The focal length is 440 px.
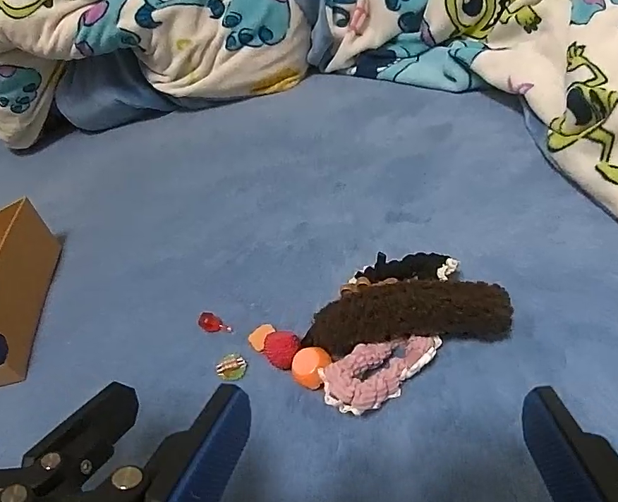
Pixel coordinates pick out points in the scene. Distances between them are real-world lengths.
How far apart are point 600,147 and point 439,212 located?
149mm

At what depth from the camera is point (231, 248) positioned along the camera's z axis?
0.371 meters

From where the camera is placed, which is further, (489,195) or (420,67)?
(420,67)

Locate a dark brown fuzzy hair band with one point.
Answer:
(421,320)

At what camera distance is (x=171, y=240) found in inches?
15.80

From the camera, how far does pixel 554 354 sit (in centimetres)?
22.9

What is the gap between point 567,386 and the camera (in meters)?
0.212

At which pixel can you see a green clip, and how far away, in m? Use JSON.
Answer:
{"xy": [232, 367], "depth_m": 0.281}

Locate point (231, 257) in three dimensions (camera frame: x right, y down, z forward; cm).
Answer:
(-6.6, 0.5, 36.4)

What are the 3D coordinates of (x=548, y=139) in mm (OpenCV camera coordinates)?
(218, -108, 348)

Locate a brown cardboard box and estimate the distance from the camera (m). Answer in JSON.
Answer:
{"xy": [15, 278], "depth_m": 0.355}

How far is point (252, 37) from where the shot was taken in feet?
1.730

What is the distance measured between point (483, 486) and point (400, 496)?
0.148ft

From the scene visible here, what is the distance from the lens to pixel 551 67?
0.384 metres

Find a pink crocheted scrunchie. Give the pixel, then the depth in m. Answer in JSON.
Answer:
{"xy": [379, 373], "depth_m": 0.239}

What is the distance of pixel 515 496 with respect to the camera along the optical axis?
7.10 inches

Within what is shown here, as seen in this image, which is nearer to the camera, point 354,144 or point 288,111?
point 354,144

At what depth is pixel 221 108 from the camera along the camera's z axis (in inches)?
23.23

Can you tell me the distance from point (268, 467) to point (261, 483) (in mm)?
11

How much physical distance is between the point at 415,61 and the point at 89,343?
50.6 cm

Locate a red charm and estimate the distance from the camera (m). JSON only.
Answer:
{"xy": [209, 321], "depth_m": 0.312}

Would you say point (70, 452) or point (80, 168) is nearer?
point (70, 452)

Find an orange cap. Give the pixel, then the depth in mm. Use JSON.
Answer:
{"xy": [310, 366], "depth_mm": 255}
